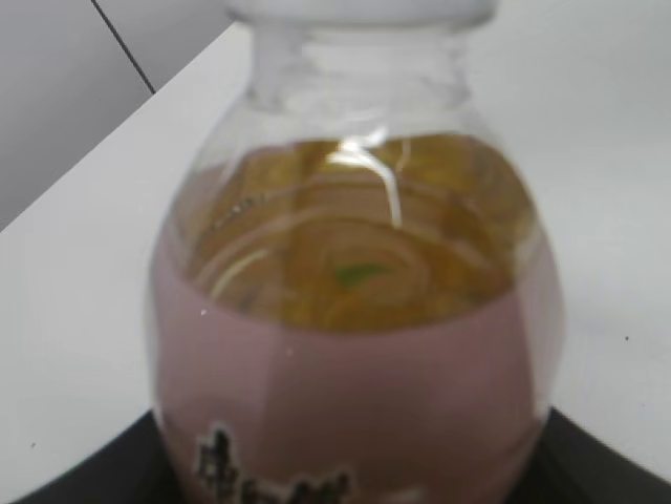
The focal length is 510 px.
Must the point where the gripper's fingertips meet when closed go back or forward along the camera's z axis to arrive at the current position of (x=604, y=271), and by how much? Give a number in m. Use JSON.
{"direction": "forward", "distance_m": 0.120}

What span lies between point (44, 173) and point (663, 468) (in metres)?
0.518

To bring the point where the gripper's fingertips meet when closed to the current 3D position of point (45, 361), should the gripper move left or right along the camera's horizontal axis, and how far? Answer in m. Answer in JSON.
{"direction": "left", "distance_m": 0.169}

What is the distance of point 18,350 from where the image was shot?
0.310 metres

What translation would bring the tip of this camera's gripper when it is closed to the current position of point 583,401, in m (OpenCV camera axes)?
(0.095, 0.030, 0.086)

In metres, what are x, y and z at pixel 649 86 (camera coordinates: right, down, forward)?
(0.184, -0.087, 0.305)

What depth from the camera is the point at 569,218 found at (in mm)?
263

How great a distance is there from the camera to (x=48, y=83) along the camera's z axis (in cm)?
47.2

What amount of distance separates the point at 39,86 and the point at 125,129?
0.096 meters

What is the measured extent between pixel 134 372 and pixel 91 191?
18.0 cm

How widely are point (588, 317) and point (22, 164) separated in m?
0.477

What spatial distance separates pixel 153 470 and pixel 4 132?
18.85 inches

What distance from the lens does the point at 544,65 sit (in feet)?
1.130

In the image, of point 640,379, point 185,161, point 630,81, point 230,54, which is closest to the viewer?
point 640,379

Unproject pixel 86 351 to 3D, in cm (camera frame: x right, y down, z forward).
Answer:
(-14.1, 6.6, 29.5)

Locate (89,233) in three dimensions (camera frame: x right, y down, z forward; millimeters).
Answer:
(-172, -1, 363)

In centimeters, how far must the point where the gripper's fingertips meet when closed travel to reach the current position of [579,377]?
13.5

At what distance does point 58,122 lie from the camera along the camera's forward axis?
48.9cm

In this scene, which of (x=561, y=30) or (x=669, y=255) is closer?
(x=669, y=255)

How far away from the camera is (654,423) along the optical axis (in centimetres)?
19.4

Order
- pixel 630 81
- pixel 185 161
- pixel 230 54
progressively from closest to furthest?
pixel 630 81
pixel 185 161
pixel 230 54

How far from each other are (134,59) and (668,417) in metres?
0.534

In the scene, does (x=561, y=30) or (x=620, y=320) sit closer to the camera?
(x=620, y=320)

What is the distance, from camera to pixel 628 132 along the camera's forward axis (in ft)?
0.945

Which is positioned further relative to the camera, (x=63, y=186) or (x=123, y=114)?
(x=123, y=114)

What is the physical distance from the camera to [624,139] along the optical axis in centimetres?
28.6

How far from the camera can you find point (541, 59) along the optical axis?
1.145ft
